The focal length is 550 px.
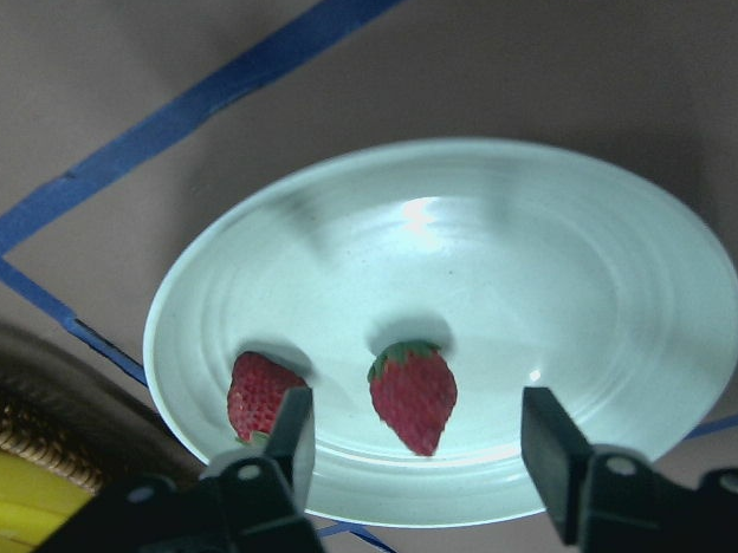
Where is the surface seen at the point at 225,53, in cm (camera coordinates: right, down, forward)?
(-3.6, -5.6, 13.9)

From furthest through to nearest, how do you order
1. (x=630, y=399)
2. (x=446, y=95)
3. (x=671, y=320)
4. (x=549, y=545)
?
1. (x=549, y=545)
2. (x=630, y=399)
3. (x=671, y=320)
4. (x=446, y=95)

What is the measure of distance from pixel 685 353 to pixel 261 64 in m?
0.17

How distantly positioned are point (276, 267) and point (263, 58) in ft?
0.20

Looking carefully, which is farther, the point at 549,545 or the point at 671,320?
the point at 549,545

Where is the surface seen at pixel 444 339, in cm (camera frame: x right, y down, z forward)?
(2.7, 2.3, 20.0)

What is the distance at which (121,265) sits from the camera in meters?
0.19

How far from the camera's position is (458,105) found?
0.482 feet

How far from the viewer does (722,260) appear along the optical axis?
0.15m

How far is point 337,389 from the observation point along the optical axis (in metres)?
0.22

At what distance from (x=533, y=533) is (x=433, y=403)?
182 mm

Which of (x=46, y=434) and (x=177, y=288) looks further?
(x=46, y=434)

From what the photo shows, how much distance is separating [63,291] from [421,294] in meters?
0.12

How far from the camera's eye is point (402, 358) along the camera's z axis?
199 mm

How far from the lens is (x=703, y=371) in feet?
0.62

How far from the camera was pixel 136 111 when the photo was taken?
0.492 ft

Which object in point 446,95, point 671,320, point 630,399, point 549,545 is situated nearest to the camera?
point 446,95

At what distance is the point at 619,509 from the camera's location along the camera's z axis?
0.294 ft

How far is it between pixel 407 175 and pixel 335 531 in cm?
25.4

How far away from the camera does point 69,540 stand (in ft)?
0.29

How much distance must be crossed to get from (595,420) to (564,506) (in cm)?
11.8

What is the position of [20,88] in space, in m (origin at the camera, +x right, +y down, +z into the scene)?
(-0.091, -0.050, 0.146)

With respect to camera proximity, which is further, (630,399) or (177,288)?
(630,399)
